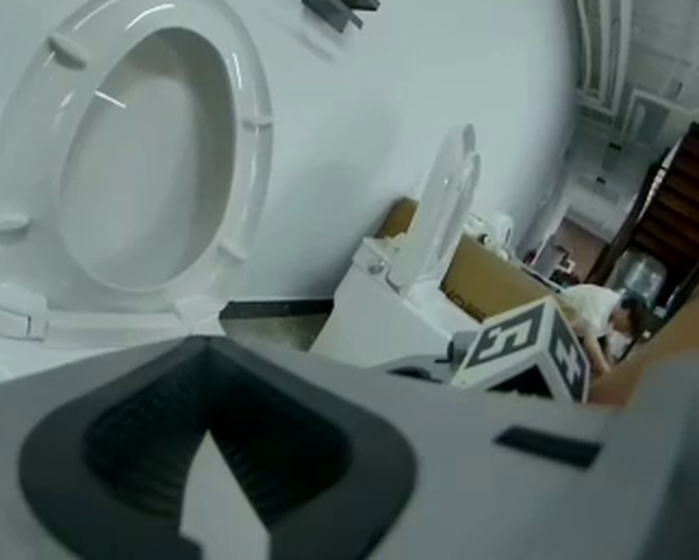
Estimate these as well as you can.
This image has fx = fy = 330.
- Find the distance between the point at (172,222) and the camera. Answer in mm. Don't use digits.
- three hundred ninety-seven millimetres
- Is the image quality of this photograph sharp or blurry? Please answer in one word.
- Blurry
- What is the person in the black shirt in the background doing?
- The person in the background is wearing a white shirt, not a black one, and appears to be bending forward.
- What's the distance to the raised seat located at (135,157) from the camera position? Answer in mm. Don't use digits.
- three hundred eighteen millimetres
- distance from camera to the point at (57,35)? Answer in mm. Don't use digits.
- one hundred fifty-five millimetres
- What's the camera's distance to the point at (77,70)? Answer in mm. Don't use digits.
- one hundred eighty-five millimetres
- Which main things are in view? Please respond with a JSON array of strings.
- ["toilets", "cardboard box", "cube with black and white markers", "person", "wall", "gripper"]
